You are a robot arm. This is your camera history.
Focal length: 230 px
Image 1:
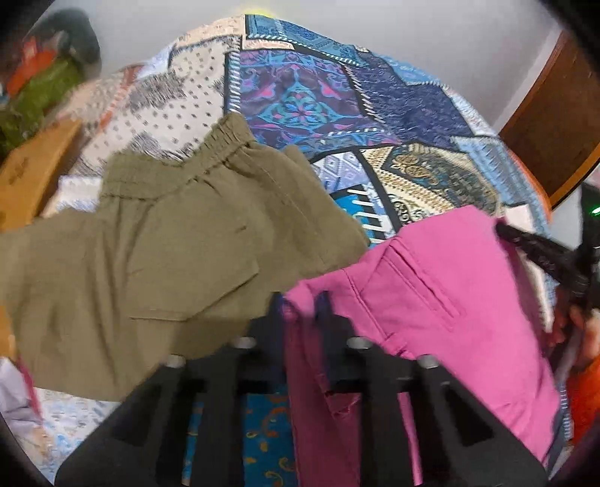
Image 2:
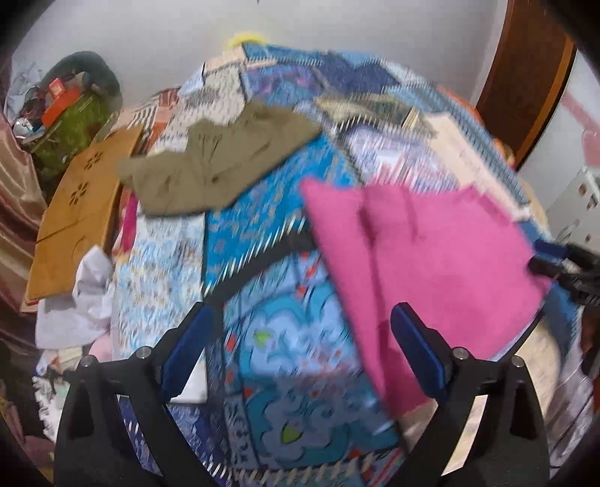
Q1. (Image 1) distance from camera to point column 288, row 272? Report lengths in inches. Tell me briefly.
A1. Around 5.2 in.

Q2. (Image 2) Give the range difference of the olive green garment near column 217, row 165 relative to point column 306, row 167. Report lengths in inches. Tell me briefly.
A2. 3.9 in, approximately.

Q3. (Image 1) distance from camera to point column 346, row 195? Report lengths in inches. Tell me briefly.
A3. 6.3 in.

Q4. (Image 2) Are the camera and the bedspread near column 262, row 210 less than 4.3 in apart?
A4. No

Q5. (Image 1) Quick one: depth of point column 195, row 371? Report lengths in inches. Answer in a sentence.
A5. It's about 2.5 in away.

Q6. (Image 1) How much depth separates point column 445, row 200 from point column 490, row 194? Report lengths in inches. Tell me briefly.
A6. Estimated 2.7 in.

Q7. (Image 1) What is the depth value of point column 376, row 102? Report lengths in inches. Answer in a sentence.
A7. The camera is 12.1 in from point column 376, row 102.

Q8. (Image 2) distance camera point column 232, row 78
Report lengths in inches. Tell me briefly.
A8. Close to 19.2 in.

